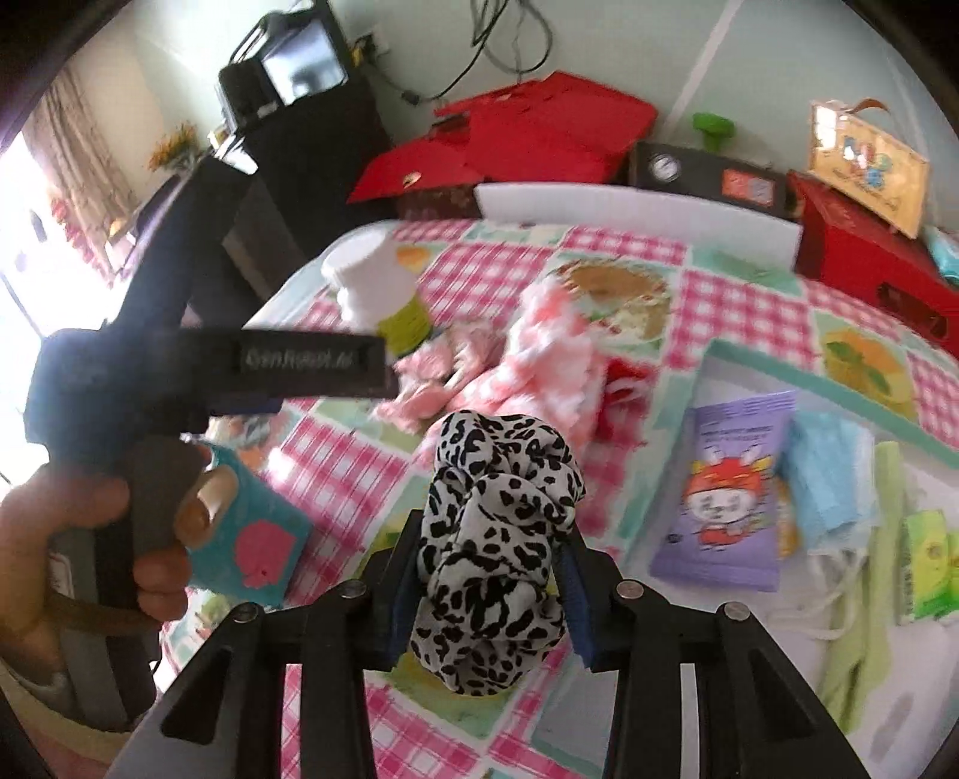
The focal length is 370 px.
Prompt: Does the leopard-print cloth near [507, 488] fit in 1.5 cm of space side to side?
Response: No

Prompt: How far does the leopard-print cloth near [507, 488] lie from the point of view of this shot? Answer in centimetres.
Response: About 10.2 cm

